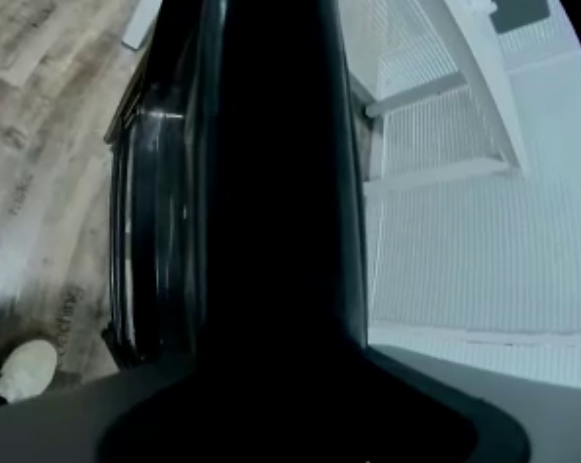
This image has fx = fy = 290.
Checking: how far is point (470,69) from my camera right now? 21.9 in
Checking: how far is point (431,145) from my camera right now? 50.9 in
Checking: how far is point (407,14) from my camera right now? 40.5 in
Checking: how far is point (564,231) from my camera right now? 30.2 in
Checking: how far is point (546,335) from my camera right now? 28.8 in
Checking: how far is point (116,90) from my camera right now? 27.3 in
